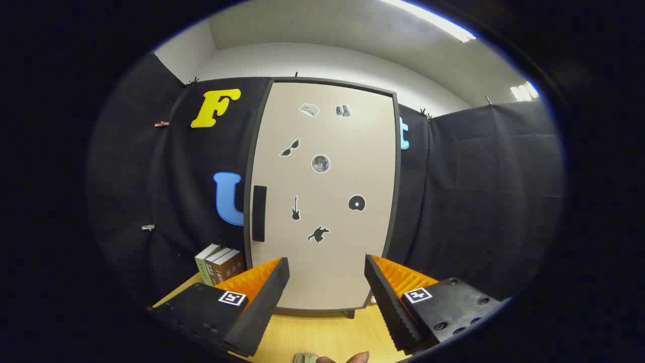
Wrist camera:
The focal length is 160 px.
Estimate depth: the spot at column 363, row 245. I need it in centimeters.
39.6 cm
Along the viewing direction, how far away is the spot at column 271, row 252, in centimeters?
36.9 cm
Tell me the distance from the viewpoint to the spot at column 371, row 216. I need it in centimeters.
39.5 cm
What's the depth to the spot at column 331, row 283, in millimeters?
394 mm
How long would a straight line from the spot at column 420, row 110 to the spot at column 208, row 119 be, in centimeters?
153.3 cm
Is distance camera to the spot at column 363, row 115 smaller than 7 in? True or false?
False
